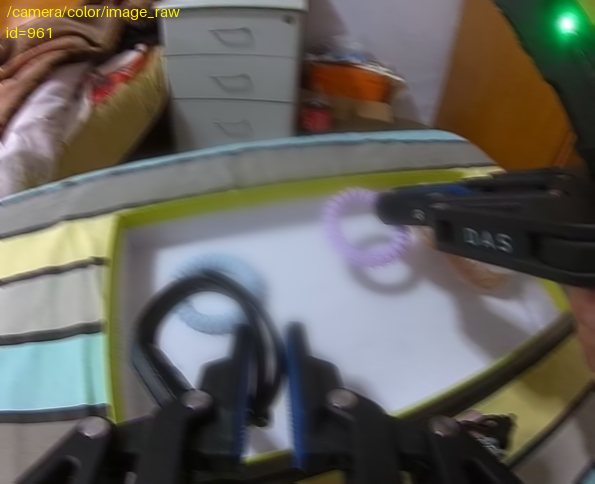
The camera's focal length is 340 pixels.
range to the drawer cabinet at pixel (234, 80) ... 85.7 cm
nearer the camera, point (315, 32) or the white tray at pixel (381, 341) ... The white tray at pixel (381, 341)
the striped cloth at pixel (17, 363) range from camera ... 13.8 cm
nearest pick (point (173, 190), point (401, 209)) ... Point (401, 209)
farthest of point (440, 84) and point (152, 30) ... Point (440, 84)
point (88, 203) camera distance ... 23.5 cm
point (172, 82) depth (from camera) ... 84.9 cm
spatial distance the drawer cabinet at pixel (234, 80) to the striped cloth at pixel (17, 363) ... 89.4 cm
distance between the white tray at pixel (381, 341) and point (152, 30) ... 102.6 cm
